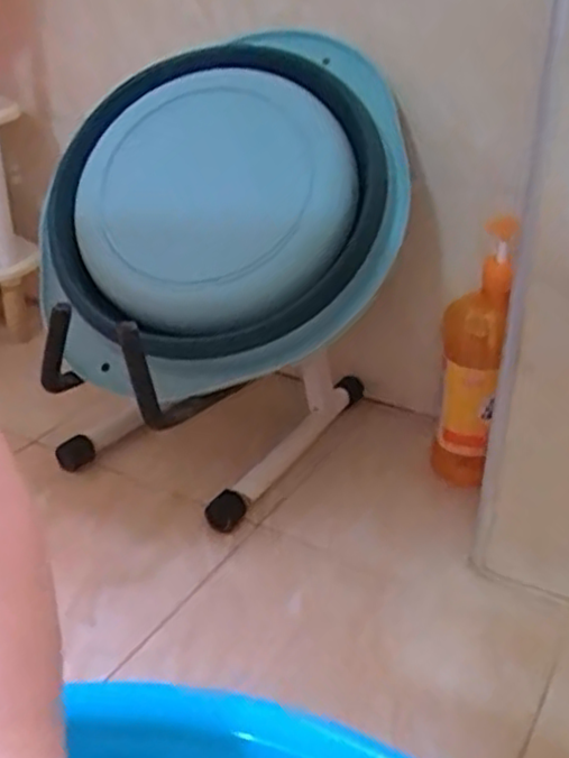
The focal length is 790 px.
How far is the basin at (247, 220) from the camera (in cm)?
76.6
